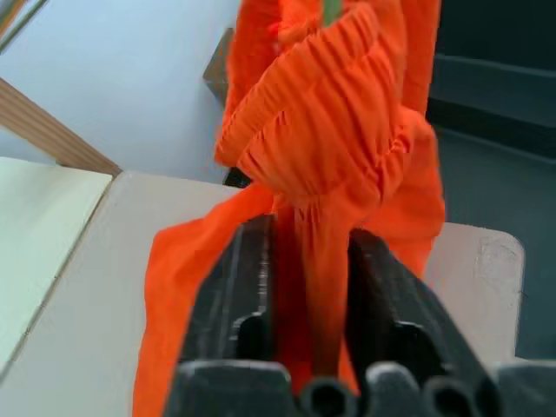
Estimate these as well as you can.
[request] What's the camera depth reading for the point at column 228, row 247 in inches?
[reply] 2.8
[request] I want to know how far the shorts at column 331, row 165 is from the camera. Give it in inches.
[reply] 2.7
